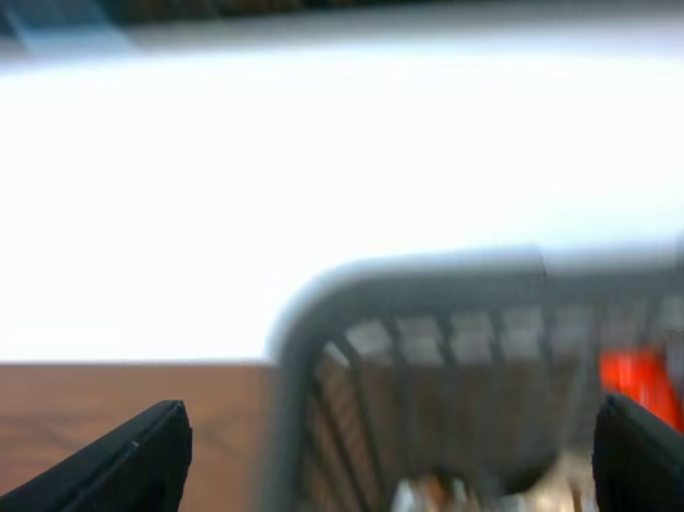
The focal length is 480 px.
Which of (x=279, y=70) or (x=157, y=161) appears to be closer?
(x=279, y=70)

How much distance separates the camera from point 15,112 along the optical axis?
41.0 centimetres

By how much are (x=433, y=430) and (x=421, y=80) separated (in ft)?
0.930

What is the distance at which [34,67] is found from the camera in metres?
0.384

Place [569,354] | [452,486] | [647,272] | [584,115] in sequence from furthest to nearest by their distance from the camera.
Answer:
[452,486] > [584,115] > [569,354] > [647,272]

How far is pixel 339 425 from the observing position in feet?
1.021

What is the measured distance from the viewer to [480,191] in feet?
1.431

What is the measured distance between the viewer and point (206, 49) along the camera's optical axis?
0.370m

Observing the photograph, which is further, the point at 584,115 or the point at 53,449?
the point at 53,449

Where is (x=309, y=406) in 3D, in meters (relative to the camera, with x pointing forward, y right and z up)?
(0.260, -0.017, -0.081)

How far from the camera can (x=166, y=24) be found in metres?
0.359

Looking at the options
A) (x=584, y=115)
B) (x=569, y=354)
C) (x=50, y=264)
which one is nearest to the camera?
(x=569, y=354)

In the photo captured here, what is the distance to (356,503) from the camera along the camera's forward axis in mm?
348

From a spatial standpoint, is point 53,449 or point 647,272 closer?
point 647,272

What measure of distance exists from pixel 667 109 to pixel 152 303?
1.783ft

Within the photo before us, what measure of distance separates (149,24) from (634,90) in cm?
37.7

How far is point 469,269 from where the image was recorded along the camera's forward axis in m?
0.308

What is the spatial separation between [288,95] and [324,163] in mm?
66

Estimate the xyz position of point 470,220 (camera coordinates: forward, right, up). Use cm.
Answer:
(45.9, 12.4, 3.4)

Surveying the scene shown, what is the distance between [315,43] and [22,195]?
0.318 meters

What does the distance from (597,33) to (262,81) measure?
0.845 ft

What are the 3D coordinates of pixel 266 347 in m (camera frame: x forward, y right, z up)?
(0.599, -0.093, -0.114)

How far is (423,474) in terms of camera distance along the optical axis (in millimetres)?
416
